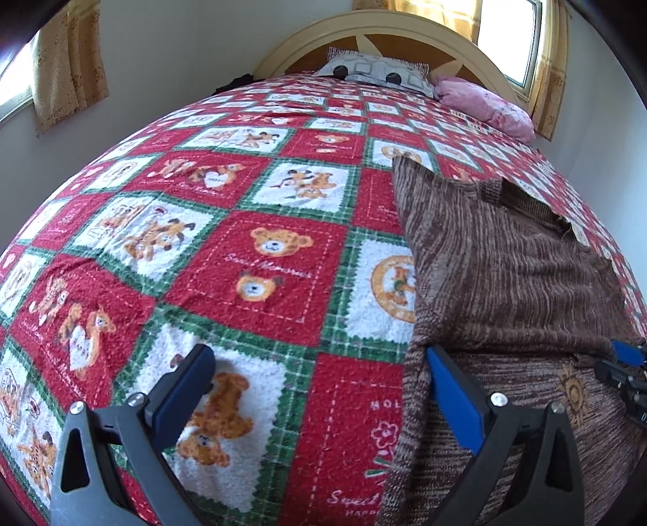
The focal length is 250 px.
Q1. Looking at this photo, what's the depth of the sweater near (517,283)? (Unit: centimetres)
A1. 14.2

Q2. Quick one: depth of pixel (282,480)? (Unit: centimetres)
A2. 7.4

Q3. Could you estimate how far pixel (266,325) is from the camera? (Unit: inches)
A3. 4.8

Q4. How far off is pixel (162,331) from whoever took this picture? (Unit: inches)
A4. 4.3

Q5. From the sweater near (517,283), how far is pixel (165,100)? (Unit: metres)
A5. 1.808

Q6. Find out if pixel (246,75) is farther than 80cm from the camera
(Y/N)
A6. Y.

